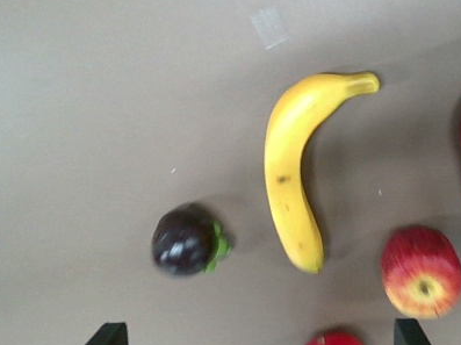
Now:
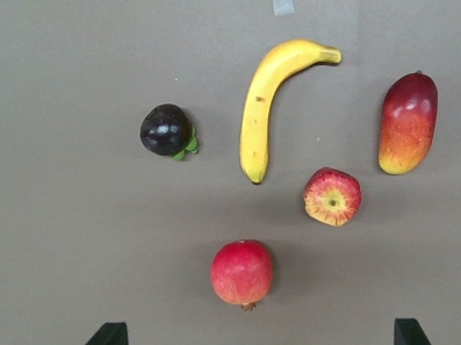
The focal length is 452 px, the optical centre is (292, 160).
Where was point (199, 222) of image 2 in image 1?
[263, 320]
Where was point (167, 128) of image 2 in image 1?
[182, 245]
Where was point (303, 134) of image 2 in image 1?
[357, 190]
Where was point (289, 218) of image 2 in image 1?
[371, 293]
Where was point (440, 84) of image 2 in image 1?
out of view
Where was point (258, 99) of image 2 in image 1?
[281, 179]
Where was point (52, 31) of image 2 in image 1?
[13, 158]
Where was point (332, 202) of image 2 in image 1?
[423, 289]
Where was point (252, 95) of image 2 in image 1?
[271, 176]
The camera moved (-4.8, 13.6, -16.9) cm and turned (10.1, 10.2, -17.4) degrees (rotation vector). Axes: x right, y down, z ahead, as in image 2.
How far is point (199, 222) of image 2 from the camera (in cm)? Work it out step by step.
In image 1: (263, 320)
Lens distortion: small
With the camera's turn undone = (263, 320) rotated by (-10.1, -10.2, 17.4) degrees = (109, 393)
Disparity in y = 393 - 222 = 171 px
Pixels from centre = 393 - 160 = 233 px
Depth = (focal length × move down - pixels from centre × move ahead) / disparity = (452 × 13.6 - 233 × (-16.9)) / 171 = (6147.2 - (-3937.7)) / 171 = 10084.9 / 171 = 59.0 cm
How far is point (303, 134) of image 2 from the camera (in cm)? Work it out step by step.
In image 1: (357, 190)
Lens distortion: small
With the camera's turn undone = (357, 190) rotated by (-10.1, -10.2, 17.4) degrees = (253, 277)
Disparity in y = 277 - 134 = 143 px
Pixels from centre = 277 - 160 = 117 px
Depth = (focal length × move down - pixels from centre × move ahead) / disparity = (452 × 13.6 - 117 × (-16.9)) / 143 = (6147.2 - (-1977.3)) / 143 = 8124.5 / 143 = 56.8 cm
